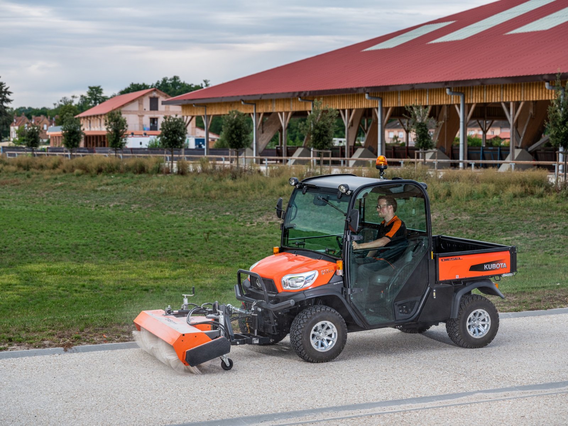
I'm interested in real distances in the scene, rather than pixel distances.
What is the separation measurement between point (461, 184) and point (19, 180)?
997 inches

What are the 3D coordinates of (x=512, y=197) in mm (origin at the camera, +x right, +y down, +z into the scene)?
(7567, -500, 24422)

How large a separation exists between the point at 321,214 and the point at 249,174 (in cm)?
2604

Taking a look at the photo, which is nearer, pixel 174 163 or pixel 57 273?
pixel 57 273

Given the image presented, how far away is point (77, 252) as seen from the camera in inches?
716

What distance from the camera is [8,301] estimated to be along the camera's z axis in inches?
476

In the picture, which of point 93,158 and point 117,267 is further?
point 93,158

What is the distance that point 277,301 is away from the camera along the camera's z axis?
7.97 metres

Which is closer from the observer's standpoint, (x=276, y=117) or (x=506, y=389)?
(x=506, y=389)

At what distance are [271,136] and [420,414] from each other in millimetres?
42764

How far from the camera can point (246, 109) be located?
45.1m

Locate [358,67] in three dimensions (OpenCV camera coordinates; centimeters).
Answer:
(424, -832, 4228)

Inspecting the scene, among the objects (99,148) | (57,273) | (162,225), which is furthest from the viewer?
(99,148)

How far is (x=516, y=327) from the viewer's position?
9812mm

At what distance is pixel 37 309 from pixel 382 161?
607 cm

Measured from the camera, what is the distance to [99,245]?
19344 millimetres

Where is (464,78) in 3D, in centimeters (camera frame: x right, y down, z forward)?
(788, -585, 3212)

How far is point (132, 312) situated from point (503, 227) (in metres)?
13.4

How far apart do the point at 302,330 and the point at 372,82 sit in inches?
1210

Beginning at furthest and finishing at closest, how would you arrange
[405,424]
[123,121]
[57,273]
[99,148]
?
[99,148] → [123,121] → [57,273] → [405,424]

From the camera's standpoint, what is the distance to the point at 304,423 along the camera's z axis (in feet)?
20.0

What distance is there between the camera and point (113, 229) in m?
22.5

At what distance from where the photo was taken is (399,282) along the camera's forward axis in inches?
332
